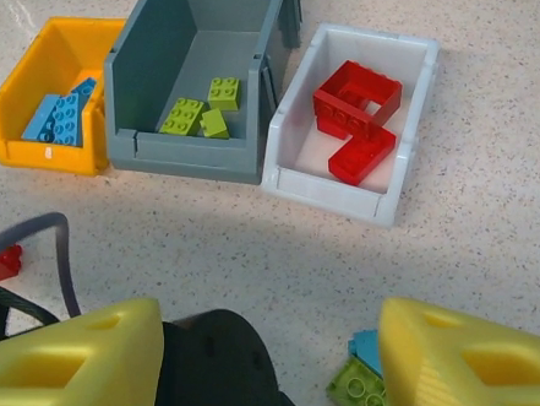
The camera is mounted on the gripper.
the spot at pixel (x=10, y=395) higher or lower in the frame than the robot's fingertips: lower
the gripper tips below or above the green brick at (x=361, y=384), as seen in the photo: above
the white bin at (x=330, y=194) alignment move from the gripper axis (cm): right: 5.6 and down: 15.1
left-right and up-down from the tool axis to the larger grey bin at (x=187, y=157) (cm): left: 7.3 and down: 13.8
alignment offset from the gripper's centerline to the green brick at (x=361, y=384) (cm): right: 6.9 and down: 23.4
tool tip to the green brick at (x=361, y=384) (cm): 29.3
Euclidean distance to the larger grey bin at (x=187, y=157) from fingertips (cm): 36.4
